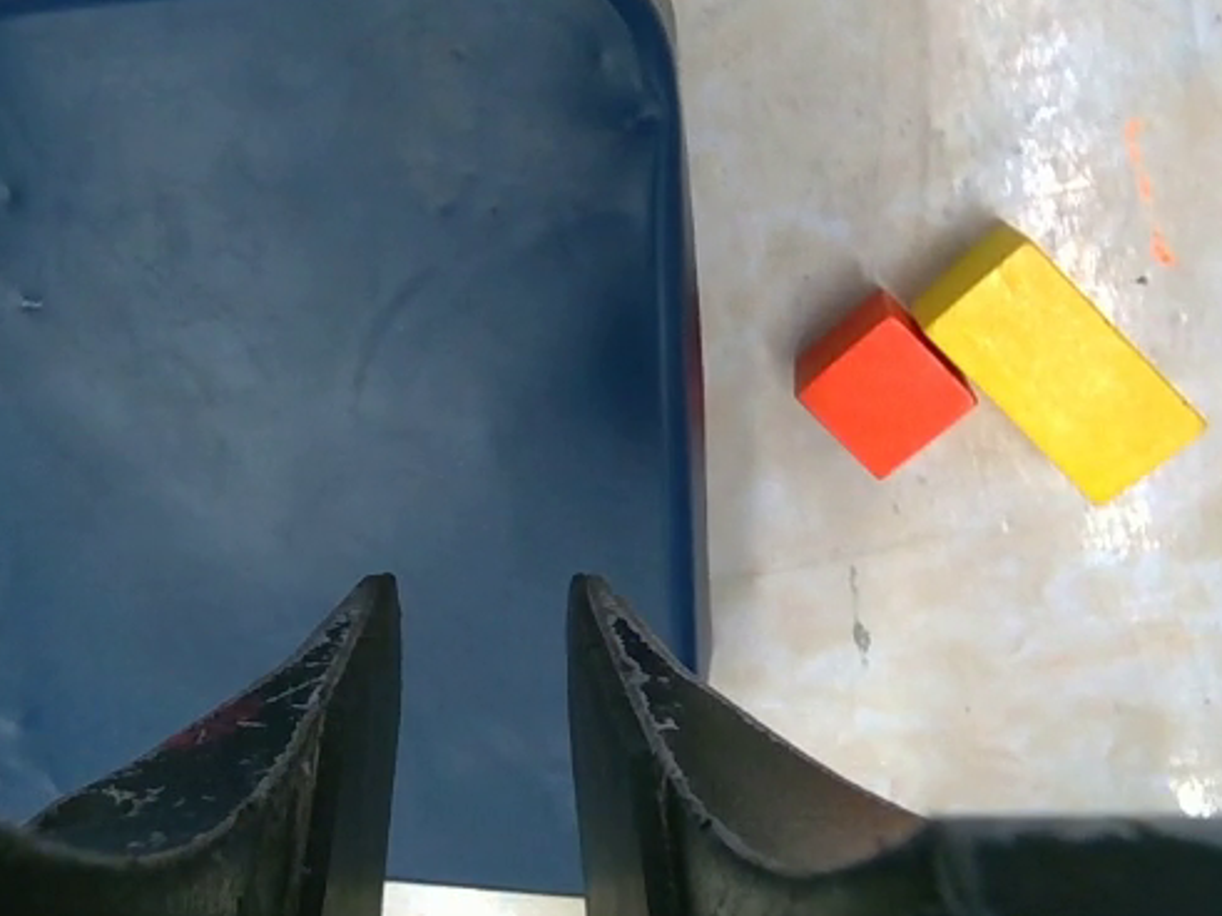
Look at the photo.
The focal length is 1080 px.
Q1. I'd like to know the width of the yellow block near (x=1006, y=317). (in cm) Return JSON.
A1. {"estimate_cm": 2.4}

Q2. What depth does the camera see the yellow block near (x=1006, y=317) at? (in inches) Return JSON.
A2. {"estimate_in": 7.9}

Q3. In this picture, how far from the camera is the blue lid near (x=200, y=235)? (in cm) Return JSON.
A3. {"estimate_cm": 18.9}

